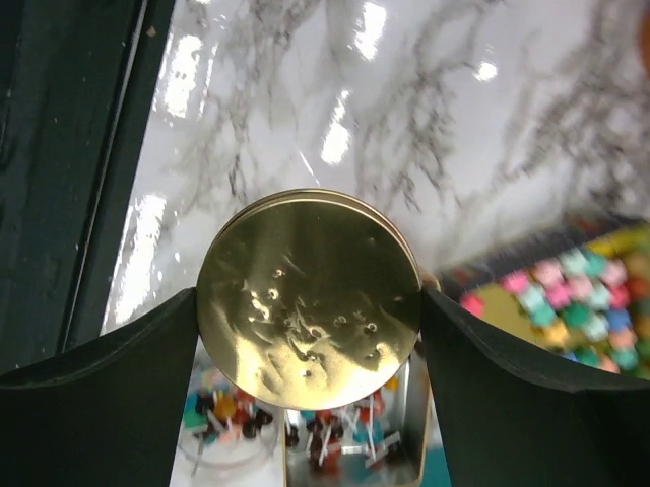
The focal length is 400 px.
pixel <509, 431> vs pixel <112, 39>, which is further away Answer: Pixel <112, 39>.
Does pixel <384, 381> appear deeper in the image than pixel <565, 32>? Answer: Nope
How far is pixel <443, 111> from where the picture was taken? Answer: I'd estimate 31.1 centimetres.
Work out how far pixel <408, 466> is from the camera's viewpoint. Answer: The camera is 34.7 centimetres from pixel <408, 466>.
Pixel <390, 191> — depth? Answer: The depth is 32.0 centimetres.
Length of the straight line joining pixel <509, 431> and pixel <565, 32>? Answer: That's roughly 34.4 centimetres.
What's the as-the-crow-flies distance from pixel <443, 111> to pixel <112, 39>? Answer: ~24.3 centimetres
